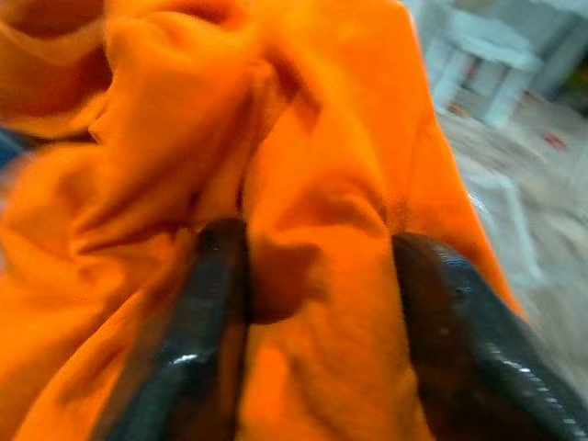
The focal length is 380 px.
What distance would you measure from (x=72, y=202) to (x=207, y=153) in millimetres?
39

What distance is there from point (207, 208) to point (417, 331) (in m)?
0.060

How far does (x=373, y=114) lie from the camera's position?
99 mm

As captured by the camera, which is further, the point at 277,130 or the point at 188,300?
the point at 277,130

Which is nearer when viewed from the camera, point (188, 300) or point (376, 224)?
point (188, 300)

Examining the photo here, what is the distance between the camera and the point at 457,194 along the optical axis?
10.1cm

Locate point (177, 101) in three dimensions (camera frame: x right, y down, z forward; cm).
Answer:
(-2.6, -2.6, 8.1)

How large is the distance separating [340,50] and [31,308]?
0.101m

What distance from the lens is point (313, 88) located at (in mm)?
93

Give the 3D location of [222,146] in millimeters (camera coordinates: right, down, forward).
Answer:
(-19, -19, 94)

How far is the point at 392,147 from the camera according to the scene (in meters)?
0.100

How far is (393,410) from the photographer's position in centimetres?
6.9

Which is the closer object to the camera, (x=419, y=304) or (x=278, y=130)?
(x=419, y=304)

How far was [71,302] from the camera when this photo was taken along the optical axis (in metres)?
0.090

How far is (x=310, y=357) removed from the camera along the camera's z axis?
0.074m

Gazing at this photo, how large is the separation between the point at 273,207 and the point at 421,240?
3.3cm

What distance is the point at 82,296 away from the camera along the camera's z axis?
0.090 meters

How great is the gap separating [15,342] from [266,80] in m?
0.085

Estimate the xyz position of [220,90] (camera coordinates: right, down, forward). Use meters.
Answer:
(-0.018, -0.030, 0.086)

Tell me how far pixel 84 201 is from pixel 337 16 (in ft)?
0.271

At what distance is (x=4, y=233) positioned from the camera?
0.099 meters
